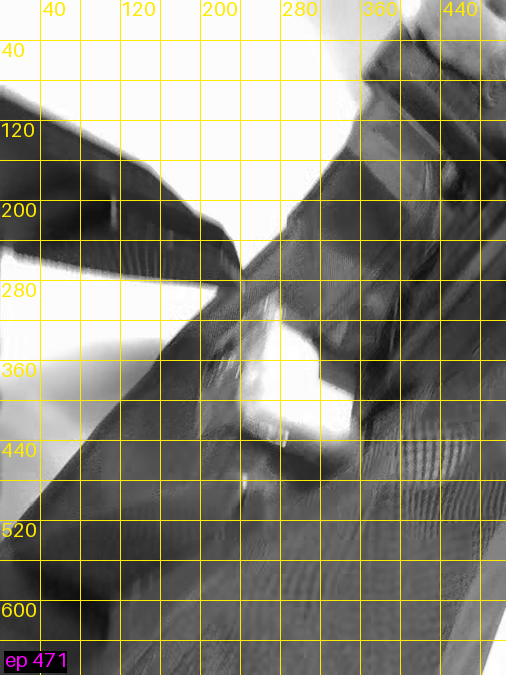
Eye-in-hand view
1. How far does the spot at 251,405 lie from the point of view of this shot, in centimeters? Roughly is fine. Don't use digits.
Eleven centimetres
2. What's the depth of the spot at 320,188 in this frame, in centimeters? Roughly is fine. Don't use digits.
Seventeen centimetres
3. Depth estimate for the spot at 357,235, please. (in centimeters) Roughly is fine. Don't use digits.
Seventeen centimetres
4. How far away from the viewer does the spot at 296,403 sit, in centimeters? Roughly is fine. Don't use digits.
Eleven centimetres
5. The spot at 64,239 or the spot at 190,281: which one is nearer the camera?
The spot at 64,239
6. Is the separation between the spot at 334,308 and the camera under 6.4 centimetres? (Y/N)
N
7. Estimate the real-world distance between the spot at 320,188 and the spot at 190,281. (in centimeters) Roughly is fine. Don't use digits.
Nine centimetres
